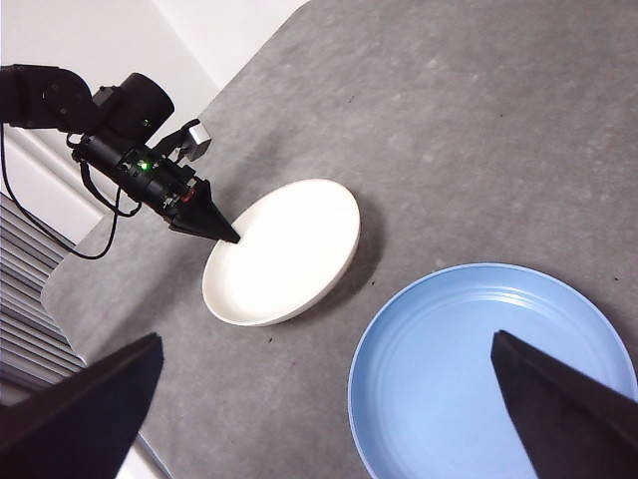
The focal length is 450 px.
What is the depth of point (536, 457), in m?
0.102
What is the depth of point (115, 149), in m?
0.456
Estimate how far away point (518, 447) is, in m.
0.308
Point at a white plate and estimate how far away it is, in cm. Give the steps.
Pixel: (293, 253)
Edge pixels: (220, 317), (347, 190)
Size in pixels = √((347 - 220)² + (317 - 190)²) = 180 px
Actual size ≈ 18.8 cm
Distance from the camera = focal length × actual size / size in pixels = 450 × 18.8 / 180 = 47.0 cm
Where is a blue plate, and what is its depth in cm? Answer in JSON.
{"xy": [426, 408], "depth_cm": 35.0}
